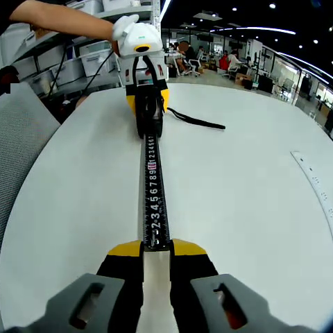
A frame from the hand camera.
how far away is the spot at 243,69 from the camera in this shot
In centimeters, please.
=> Approx. 356.8 centimeters
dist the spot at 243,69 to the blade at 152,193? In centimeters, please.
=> Approx. 539.7 centimeters
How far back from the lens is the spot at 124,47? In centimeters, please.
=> Approx. 18.0 centimeters
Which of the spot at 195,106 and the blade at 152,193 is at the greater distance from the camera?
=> The spot at 195,106
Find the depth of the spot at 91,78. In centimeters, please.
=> Approx. 95.1 centimeters
